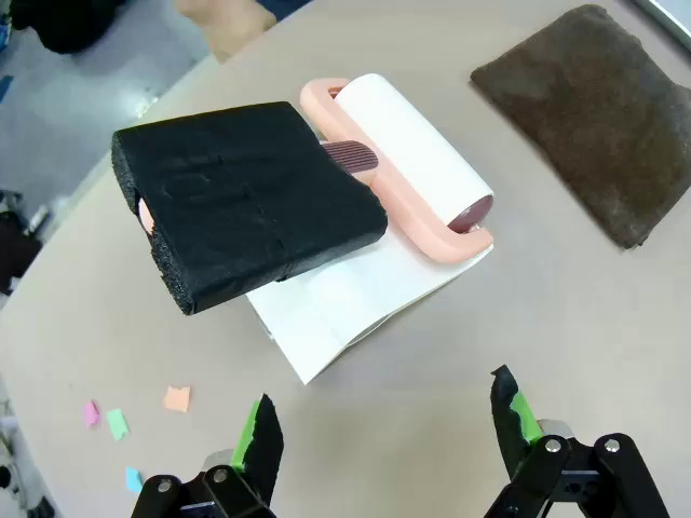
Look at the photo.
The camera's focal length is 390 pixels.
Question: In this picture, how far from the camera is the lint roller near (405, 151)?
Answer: About 198 mm from the camera.

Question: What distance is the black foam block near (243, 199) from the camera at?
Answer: Approximately 134 mm.

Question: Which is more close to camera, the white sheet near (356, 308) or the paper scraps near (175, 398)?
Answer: The white sheet is closer.

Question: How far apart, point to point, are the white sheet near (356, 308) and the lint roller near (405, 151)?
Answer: It comes to 91 mm.

